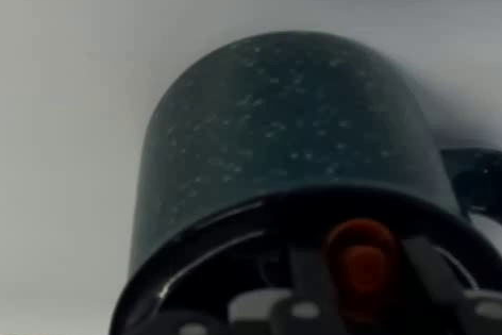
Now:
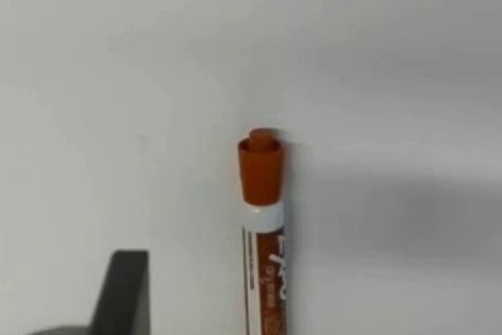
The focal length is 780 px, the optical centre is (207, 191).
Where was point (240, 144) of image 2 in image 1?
out of view
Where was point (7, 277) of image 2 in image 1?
out of view
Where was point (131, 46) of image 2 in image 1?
out of view
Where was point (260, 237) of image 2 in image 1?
out of view
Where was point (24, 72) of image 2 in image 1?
out of view
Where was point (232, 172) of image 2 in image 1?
out of view
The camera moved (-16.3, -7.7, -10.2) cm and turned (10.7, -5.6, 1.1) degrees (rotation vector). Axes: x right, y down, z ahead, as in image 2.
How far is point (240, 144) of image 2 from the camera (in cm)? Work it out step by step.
Match in image 1: out of view, so can't triangulate
Depth ≈ 30.2 cm
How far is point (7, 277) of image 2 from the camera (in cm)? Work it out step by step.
Match in image 1: out of view, so can't triangulate
Depth ≈ 34.9 cm
